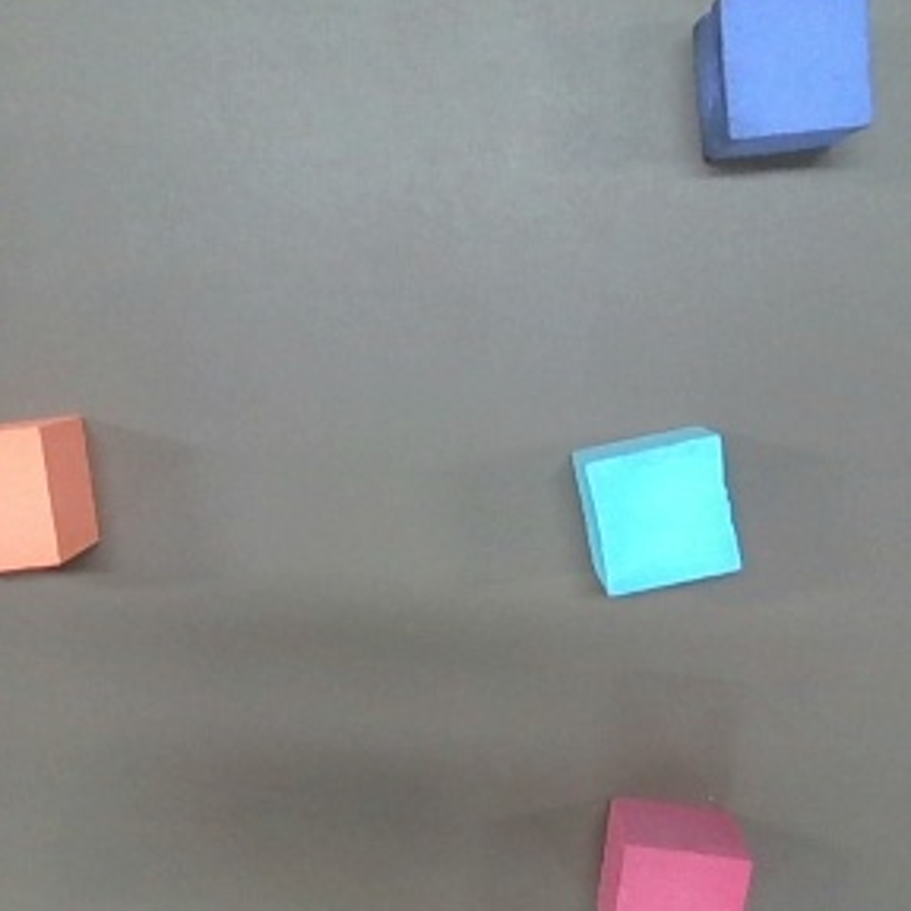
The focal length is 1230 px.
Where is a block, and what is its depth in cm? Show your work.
Location: (656, 504)
Endpoints: (644, 436), (673, 582)
Size in the image = √((673 - 644)² + (582 - 436)²) = 149 px
Actual size ≈ 6.4 cm
Depth = focal length · actual size / size in the image = 1230 · 6.4 / 149 = 52.8 cm
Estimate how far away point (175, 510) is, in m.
0.596
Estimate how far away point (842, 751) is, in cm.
60.3
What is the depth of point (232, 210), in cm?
57.0
